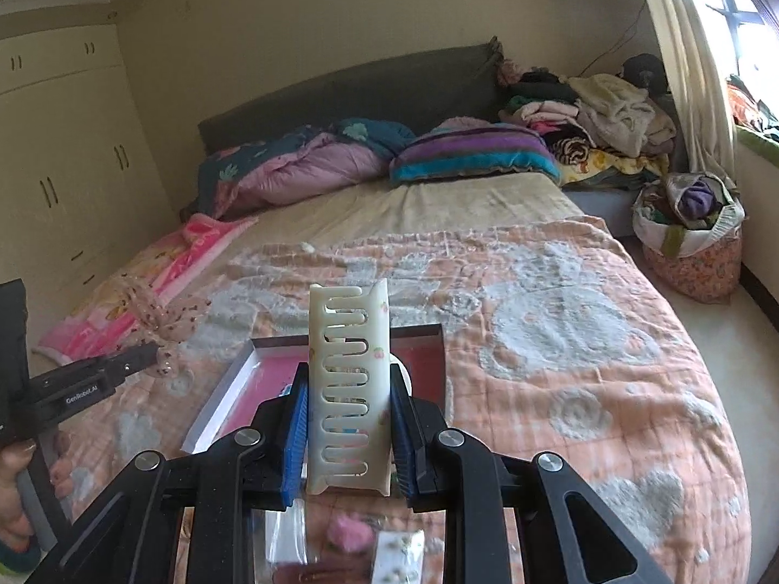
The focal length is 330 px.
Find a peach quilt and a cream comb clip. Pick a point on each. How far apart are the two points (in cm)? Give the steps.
Peach quilt: at (595, 370), depth ≈ 30.9 cm
Cream comb clip: at (351, 386), depth ≈ 10.5 cm
Difference across the image ≈ 30.1 cm
Depth difference = 30.9 − 10.5 = 20.4 cm
Straight-line distance = √(difference across the image² + depth difference²) = √(30.1² + 20.4²) = 36.4 cm
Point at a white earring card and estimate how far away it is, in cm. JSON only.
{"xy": [398, 563], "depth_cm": 20.6}
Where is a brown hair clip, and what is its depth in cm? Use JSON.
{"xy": [321, 576], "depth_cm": 20.6}
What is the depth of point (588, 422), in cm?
26.4
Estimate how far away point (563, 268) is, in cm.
49.9
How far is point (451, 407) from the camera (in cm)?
34.8
